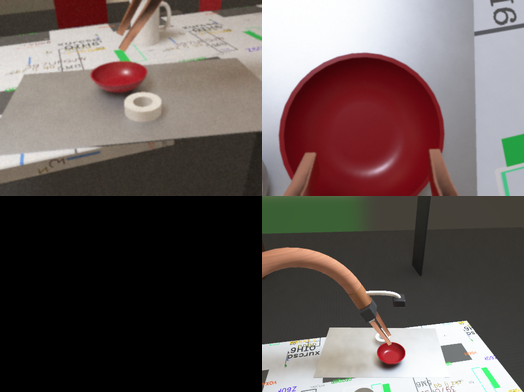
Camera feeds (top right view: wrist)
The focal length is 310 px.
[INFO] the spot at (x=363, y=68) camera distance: 21.6 cm
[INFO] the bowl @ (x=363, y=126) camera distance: 22.8 cm
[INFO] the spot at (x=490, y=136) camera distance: 25.1 cm
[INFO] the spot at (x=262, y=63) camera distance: 22.2 cm
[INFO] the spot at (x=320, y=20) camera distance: 22.9 cm
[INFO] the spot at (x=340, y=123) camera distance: 22.5 cm
